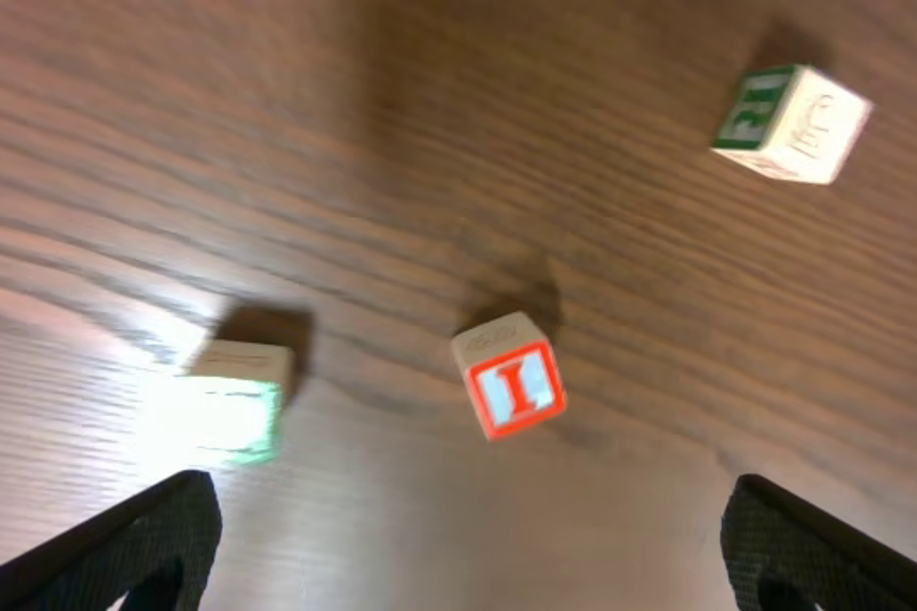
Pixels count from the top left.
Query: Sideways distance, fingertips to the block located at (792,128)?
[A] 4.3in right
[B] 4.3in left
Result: A
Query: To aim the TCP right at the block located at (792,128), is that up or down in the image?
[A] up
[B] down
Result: A
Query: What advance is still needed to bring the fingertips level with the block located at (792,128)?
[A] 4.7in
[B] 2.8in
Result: A
